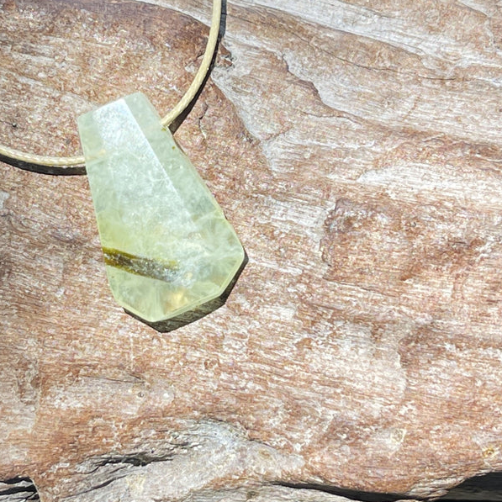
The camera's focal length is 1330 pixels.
Operator: How wide is the faceted stone pendant at column 154, row 214 where the fingers would close on it, in centimeters?
Robot: 1.8 centimeters.
Operator: How far does the camera sit from the faceted stone pendant at column 154, row 214?
A. 11.7 centimeters
B. 21.3 centimeters
Robot: B
Operator: how long is the faceted stone pendant at column 154, row 214
A. 1.9 centimeters
B. 3.5 centimeters
C. 6.5 centimeters
Robot: B
